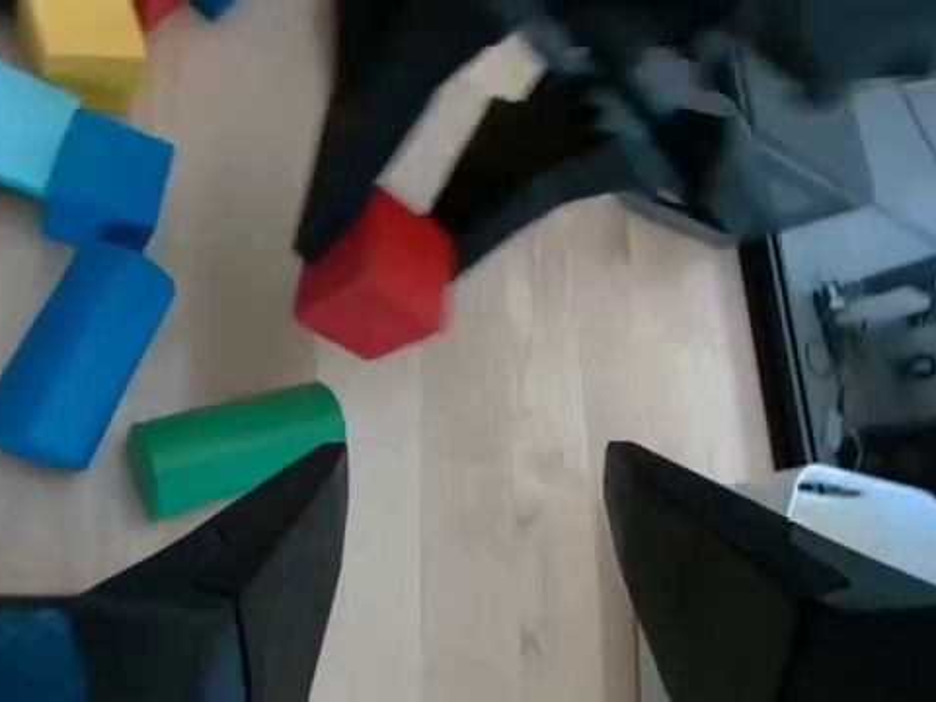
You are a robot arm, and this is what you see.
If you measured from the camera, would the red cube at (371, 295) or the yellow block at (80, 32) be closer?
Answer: the red cube
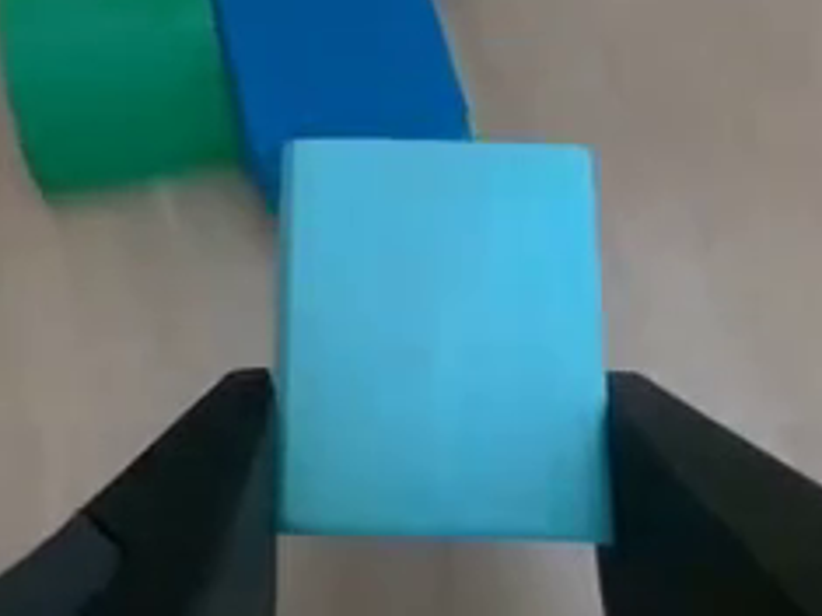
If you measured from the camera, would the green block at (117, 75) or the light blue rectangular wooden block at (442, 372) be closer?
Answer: the light blue rectangular wooden block
